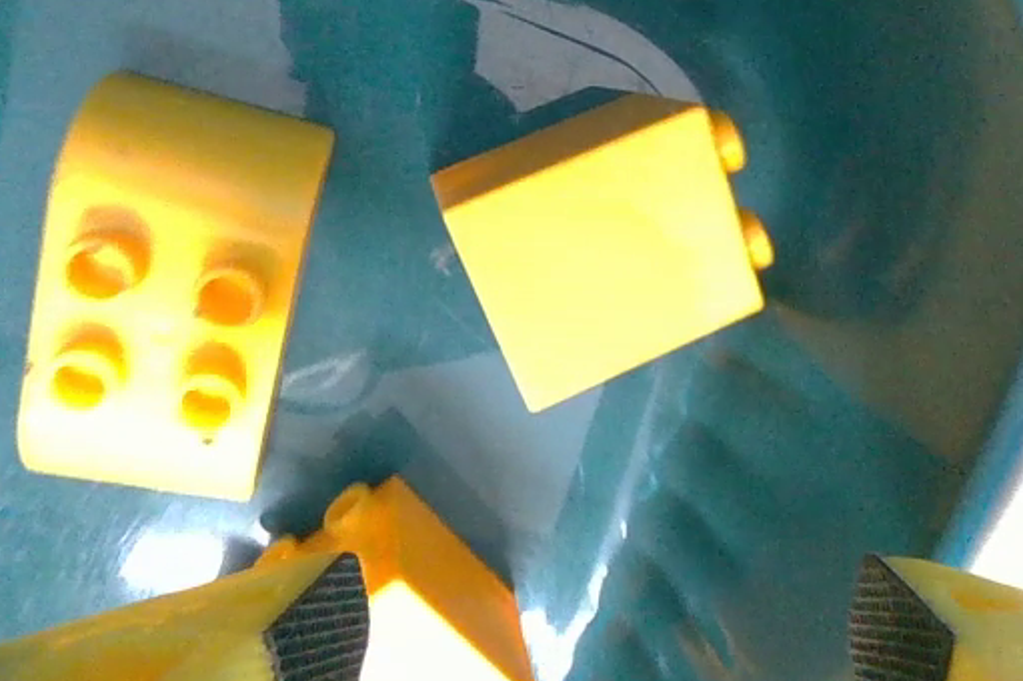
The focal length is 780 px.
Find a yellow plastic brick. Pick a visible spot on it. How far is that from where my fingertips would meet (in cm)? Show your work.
Where the fingertips would meet: pixel (609, 595), depth: about 9.3 cm
Yellow plastic brick: pixel (183, 195), depth: about 10.6 cm
Forward = object depth - fingertip depth = 10.6 - 9.3 = 1.3 cm
Right of the fingertips: about -5.8 cm
Down from the fingertips: about -5.0 cm
Straight-line distance = sqrt(forward^2 + right^2 + down^2) = sqrt(1.3^2 + (-5.8)^2 + (-5.0)^2) = 7.8 cm
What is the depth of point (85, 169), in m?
0.103
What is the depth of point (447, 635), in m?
0.122
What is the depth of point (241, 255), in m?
0.109
